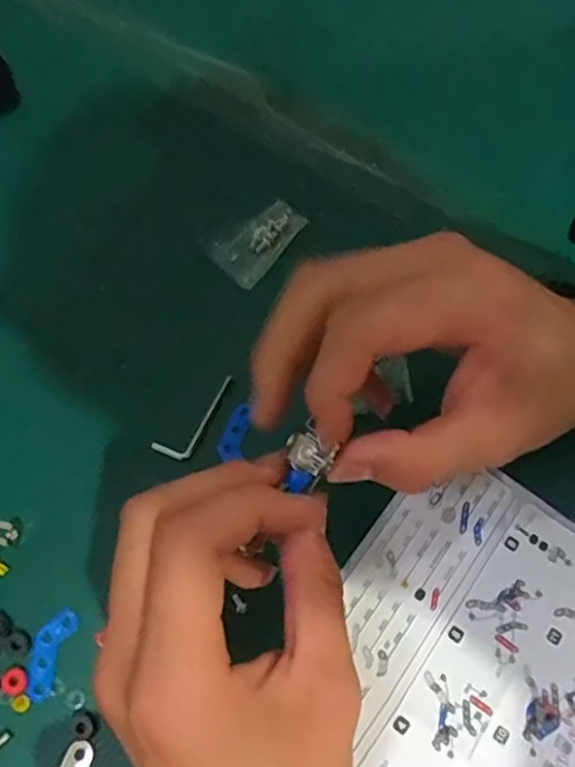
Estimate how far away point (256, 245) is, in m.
0.34
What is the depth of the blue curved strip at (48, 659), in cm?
26.5
